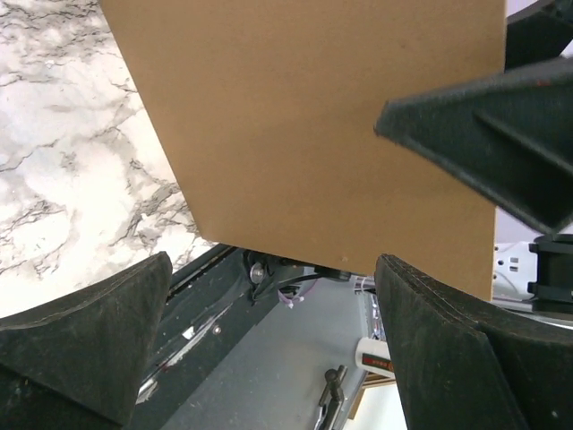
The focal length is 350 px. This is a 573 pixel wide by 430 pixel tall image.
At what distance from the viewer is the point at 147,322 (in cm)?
12.3

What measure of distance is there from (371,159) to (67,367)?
7.70 inches

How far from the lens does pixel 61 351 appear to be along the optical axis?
0.076 m

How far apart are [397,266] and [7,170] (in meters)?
0.277

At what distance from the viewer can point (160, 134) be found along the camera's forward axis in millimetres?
350

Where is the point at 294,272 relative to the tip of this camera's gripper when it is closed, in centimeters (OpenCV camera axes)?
(1.5, 7.0, 43.1)

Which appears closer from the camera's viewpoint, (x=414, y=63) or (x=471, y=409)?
(x=471, y=409)

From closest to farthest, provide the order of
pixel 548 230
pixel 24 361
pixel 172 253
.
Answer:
pixel 24 361, pixel 548 230, pixel 172 253

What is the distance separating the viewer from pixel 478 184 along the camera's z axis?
141 millimetres

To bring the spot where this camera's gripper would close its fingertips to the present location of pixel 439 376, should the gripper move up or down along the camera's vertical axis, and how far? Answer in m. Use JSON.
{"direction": "down", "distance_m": 0.021}

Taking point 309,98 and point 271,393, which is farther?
point 271,393

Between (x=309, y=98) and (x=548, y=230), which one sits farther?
(x=309, y=98)

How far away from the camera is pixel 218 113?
287 mm

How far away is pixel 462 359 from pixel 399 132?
0.317ft

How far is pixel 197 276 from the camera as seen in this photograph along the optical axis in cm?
41.8

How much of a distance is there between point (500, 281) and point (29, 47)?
0.508 m

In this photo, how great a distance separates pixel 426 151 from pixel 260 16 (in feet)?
0.475

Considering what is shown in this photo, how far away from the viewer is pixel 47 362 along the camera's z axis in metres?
0.072

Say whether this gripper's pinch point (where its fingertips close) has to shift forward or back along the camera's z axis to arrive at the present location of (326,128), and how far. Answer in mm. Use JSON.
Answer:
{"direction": "forward", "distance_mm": 86}

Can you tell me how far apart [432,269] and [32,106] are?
31.6 cm

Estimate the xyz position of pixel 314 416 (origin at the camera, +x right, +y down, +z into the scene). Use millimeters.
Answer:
(52, 396, 701)

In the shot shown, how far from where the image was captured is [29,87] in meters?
0.258

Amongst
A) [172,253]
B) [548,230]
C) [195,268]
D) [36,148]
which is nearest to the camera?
[548,230]

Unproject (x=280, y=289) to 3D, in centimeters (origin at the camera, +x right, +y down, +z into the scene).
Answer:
(-1.3, 11.3, 56.6)

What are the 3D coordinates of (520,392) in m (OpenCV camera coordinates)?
(0.039, 0.030, 0.059)

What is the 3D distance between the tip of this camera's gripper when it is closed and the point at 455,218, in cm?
12.8

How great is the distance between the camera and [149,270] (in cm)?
12.6
